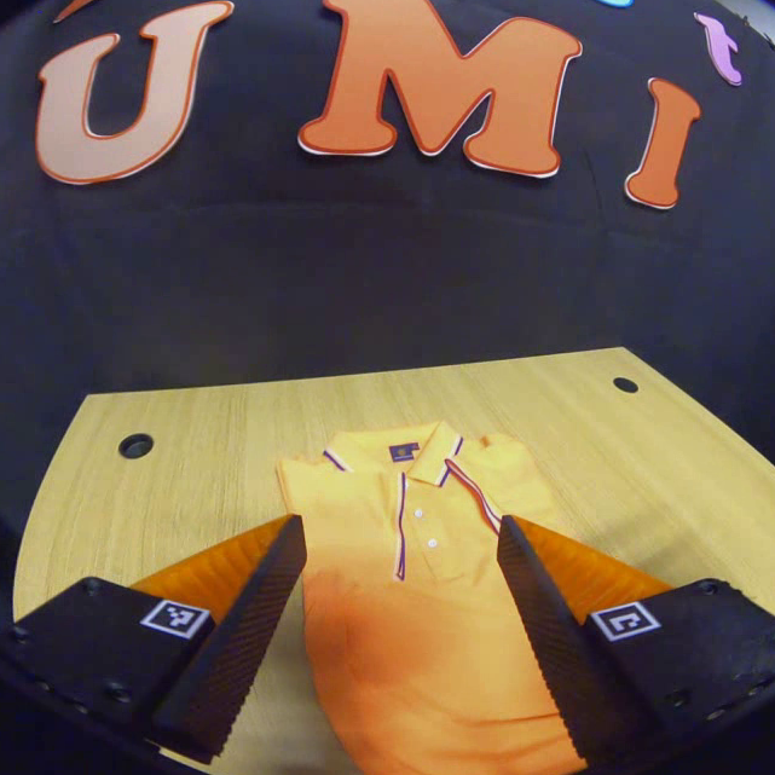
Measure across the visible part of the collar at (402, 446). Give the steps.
Actual span ~ 16.1 cm
Opposite edges: (333, 436), (454, 455)
Span in pixels = sqrt((454 - 333)**2 + (455 - 436)**2) = 122 px
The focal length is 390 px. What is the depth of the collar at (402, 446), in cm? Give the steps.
Depth = focal length * actual span / span in pixels = 390 * 16.1 / 122 = 51.5 cm
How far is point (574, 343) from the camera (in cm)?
74.5
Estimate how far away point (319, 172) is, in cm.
42.3
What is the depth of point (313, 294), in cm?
53.4
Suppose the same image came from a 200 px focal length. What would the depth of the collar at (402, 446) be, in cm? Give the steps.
Depth = focal length * actual span / span in pixels = 200 * 16.1 / 122 = 26.4 cm
